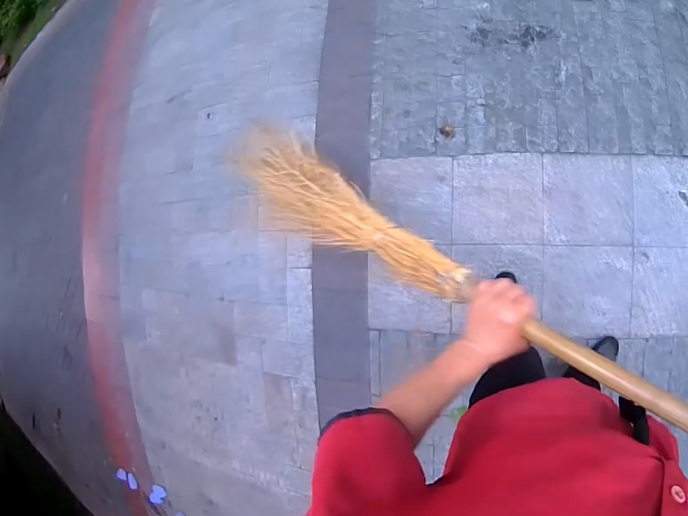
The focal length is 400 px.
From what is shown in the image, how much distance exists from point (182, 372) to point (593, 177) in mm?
2142

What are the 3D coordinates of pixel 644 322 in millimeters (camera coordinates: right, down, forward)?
(931, 216, 983)

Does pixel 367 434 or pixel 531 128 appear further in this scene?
pixel 531 128

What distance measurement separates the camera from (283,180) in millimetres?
967

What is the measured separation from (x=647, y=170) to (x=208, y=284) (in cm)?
191.7

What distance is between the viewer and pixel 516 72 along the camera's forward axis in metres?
1.174

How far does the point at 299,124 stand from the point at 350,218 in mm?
935

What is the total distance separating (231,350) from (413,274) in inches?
56.24

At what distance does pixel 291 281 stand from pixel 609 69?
1.452 meters

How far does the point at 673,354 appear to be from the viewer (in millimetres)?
923

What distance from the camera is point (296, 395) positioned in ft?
5.532

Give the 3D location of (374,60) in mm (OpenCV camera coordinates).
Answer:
(93, -772, 1431)

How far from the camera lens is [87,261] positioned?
2706 mm

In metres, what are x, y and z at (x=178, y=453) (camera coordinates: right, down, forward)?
(-1.111, 1.215, 2.164)

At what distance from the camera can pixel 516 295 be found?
1.551 feet

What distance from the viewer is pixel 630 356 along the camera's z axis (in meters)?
1.004

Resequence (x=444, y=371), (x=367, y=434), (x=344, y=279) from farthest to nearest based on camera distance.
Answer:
(x=344, y=279) → (x=444, y=371) → (x=367, y=434)

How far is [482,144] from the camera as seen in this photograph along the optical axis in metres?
1.239

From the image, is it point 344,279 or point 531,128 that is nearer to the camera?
point 531,128

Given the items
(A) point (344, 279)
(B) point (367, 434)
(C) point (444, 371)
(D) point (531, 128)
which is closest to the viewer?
(B) point (367, 434)

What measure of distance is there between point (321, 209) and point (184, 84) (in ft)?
5.402

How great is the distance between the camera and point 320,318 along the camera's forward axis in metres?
1.563
